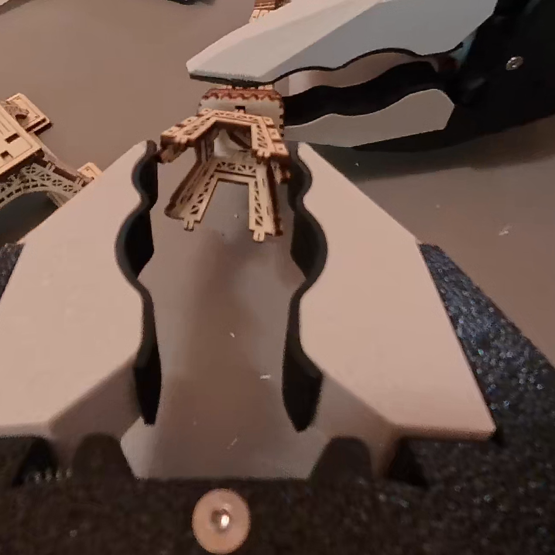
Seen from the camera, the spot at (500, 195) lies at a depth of 228 mm.
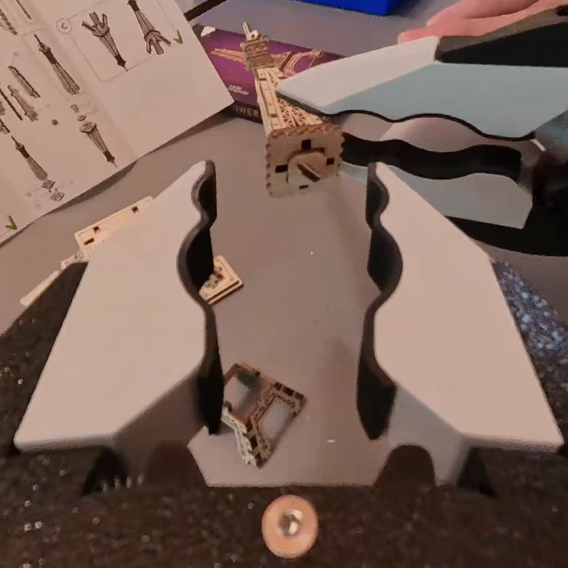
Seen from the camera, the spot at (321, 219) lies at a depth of 289 mm.
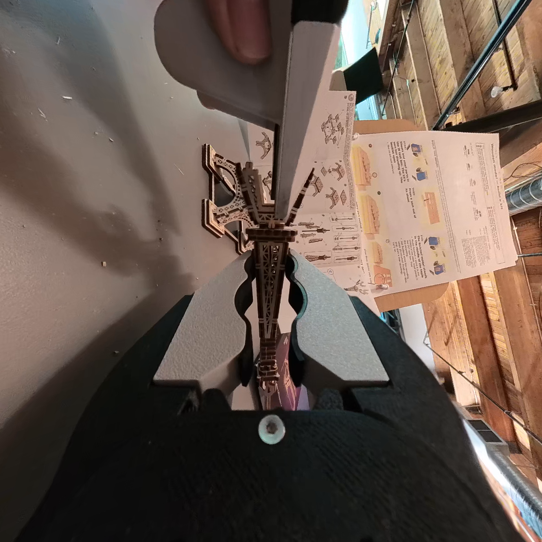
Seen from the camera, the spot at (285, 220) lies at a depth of 118 mm.
